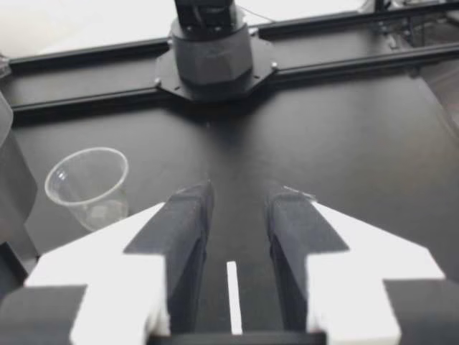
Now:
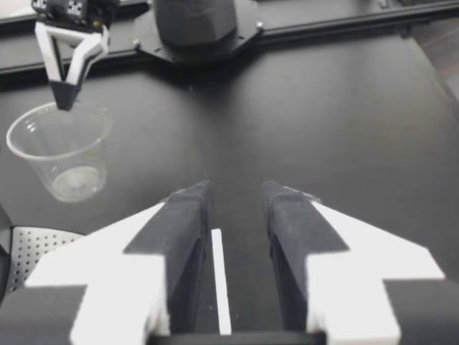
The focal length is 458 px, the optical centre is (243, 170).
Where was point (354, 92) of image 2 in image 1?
[365, 129]
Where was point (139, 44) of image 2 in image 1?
[160, 83]
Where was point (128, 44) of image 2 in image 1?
[150, 82]
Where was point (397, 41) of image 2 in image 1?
[407, 81]
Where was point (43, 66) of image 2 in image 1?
[69, 102]
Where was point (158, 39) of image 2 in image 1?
[177, 78]
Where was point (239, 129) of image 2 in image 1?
[253, 164]
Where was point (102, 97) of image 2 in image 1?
[124, 132]
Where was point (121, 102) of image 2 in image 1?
[142, 137]
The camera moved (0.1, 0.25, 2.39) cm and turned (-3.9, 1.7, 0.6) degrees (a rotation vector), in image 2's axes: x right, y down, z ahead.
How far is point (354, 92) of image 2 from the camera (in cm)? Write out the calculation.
Match in image 1: (365, 129)
Lens distortion: small
Corrected for the turn = (365, 129) rotated by (3.9, -1.7, -0.6) degrees = (351, 97)
Parallax in y = 97 − 92 = 5 px, too small to triangulate
Estimated depth ≈ 60.9 cm
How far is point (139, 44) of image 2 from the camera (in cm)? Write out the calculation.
Match in image 1: (160, 83)
Lens distortion: small
Corrected for the turn = (160, 83) rotated by (3.9, -1.7, -0.6) degrees = (143, 51)
Parallax in y = 51 − 44 = 7 px, too small to triangulate
Estimated depth ≈ 69.0 cm
